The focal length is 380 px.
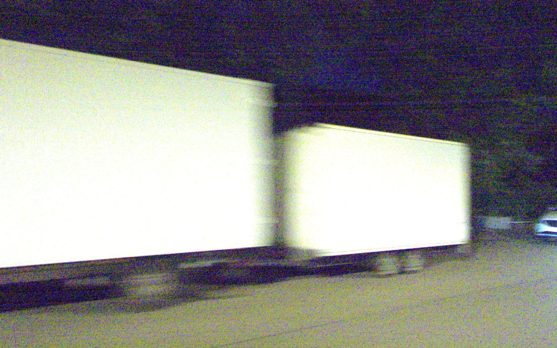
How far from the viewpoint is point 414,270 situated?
785 cm

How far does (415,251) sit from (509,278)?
1682mm

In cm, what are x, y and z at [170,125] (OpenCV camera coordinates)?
(-146, -62, 508)

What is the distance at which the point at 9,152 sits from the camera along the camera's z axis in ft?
13.4

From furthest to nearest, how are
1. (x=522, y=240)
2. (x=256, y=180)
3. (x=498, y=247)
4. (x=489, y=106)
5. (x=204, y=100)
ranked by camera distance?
(x=489, y=106), (x=522, y=240), (x=498, y=247), (x=256, y=180), (x=204, y=100)

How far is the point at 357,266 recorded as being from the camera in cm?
820

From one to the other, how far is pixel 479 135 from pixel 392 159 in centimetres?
948

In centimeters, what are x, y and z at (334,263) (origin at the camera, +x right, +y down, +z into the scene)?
(123, 194, 845)

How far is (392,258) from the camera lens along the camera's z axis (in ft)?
25.0

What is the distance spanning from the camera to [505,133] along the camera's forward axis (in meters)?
15.6

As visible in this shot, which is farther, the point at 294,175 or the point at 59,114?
the point at 294,175

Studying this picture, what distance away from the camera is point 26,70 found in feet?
13.9

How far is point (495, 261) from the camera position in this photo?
9138 mm

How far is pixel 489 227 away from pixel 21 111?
55.2 feet

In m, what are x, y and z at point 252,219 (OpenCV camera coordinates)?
(-0.40, 0.67, 5.68)

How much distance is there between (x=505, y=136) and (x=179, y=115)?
48.6ft

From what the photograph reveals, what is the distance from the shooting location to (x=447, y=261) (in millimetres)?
9040

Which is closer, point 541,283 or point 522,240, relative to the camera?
point 541,283

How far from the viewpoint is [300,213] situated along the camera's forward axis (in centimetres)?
681

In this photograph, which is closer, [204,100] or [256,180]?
[204,100]

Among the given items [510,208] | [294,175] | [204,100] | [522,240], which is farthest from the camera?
[510,208]

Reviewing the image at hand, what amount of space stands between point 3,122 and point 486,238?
45.4 feet

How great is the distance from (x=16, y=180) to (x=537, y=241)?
15090 millimetres
